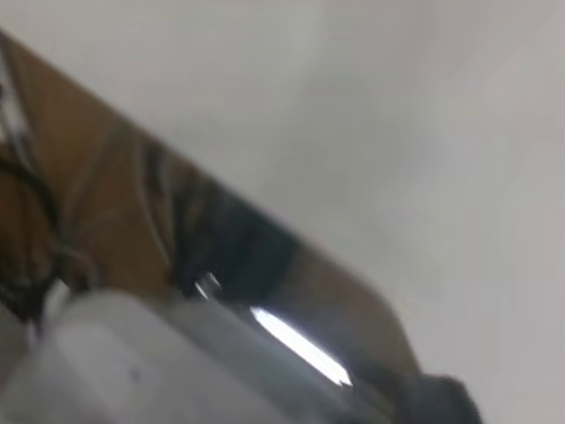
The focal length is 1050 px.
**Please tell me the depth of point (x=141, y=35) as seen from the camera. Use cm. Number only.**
53.7

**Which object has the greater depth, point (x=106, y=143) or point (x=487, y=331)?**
point (x=106, y=143)

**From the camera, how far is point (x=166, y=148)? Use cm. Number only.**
52.7

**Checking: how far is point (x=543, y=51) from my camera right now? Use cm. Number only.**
45.6

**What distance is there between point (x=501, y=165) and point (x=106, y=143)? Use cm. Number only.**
20.7

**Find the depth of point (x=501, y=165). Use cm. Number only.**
45.7

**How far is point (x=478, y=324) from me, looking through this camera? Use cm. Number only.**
45.4

